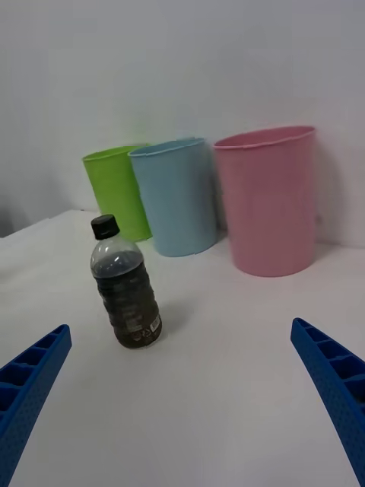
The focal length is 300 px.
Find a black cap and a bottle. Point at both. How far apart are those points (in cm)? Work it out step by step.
Black cap: at (102, 227), depth ≈ 35.4 cm
Bottle: at (121, 275), depth ≈ 36.2 cm
Gap in the image plane ≈ 6.1 cm
Depth gap = 36.2 − 35.4 = 0.8 cm
Total distance = √(gap in the image plane² + depth gap²) = √(6.1² + 0.8²) = 6.2 cm
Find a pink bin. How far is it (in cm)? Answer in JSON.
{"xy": [269, 190], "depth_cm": 44.7}
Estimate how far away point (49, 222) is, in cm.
110.8
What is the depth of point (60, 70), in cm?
87.4
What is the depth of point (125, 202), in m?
0.72
